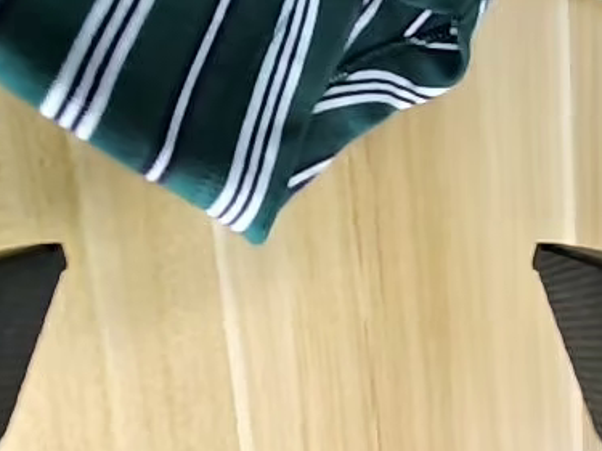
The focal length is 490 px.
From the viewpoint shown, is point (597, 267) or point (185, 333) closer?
point (597, 267)

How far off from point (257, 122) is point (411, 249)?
10.1 cm

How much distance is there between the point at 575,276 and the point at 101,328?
0.109 meters

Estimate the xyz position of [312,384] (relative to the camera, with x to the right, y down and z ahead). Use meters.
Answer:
(0.004, 0.056, 0.174)

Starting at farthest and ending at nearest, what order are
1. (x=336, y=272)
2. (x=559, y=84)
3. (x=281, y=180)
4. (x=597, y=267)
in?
1. (x=559, y=84)
2. (x=336, y=272)
3. (x=281, y=180)
4. (x=597, y=267)

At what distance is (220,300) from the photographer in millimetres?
149

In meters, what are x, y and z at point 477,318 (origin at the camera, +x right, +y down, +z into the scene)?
(0.078, 0.042, 0.228)

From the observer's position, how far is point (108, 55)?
0.331 ft

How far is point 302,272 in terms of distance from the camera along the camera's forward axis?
0.549 feet

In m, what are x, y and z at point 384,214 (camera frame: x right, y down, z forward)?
(0.031, -0.004, 0.190)

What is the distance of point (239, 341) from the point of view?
15.5cm

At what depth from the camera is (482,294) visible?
0.229 meters

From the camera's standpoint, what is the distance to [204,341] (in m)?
0.147

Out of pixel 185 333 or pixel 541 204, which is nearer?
pixel 185 333

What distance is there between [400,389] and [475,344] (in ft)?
0.160

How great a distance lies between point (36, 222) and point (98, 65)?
0.140 ft

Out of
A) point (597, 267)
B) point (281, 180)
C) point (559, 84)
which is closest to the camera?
point (597, 267)

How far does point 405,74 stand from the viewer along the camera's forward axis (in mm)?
155

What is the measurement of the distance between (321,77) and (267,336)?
8.4 cm

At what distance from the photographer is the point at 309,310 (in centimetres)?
17.1

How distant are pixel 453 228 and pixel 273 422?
0.110 m

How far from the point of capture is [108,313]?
0.127 m

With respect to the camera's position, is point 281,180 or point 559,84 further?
point 559,84
